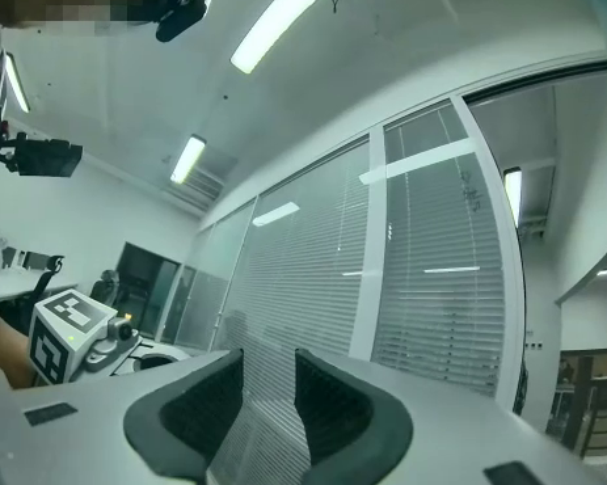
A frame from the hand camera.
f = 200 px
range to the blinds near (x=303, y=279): 1.10 metres.
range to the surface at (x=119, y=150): 3.32 metres.
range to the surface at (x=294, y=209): 1.49 metres.
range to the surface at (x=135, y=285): 3.38 metres.
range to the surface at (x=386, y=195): 0.93 metres.
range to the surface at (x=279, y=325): 1.07 metres.
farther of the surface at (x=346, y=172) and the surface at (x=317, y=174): The surface at (x=317, y=174).
